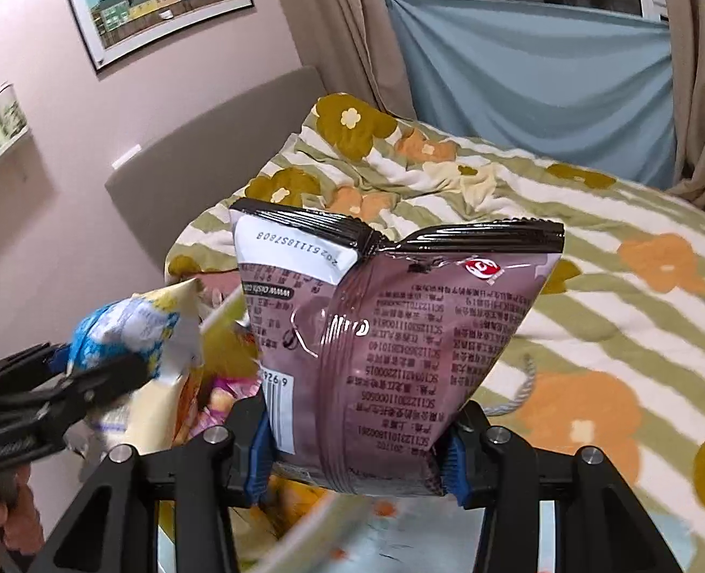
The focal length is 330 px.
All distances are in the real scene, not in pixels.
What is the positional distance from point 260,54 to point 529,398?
1560 millimetres

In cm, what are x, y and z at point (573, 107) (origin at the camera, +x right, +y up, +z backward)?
(84.1, 68.6, -91.8)

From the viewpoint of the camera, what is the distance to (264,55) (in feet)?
3.868

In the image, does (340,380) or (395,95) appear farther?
(395,95)

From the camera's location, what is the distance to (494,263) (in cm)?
8.0

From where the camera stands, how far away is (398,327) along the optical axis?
0.077 metres

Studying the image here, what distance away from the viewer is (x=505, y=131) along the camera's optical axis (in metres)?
1.200

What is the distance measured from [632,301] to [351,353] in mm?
722

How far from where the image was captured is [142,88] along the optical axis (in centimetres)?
86.9

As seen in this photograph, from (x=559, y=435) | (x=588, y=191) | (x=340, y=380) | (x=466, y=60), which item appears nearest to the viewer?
(x=340, y=380)

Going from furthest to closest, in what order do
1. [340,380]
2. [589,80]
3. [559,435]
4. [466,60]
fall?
[466,60], [589,80], [559,435], [340,380]

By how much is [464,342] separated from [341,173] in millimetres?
1079

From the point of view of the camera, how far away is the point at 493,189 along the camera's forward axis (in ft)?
2.799

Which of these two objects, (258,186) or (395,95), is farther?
(395,95)

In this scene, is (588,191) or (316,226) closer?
(316,226)

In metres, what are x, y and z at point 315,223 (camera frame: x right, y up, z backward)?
(-0.010, 0.018, -0.091)

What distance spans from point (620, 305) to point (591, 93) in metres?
0.881

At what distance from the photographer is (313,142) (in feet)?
3.703

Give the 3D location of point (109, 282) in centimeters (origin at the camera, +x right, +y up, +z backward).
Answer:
(-94.6, 1.4, -103.7)

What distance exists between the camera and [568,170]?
2.776ft

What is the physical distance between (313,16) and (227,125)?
63.9 cm

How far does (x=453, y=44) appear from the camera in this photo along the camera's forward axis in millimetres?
1036

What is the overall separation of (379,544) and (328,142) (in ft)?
3.750
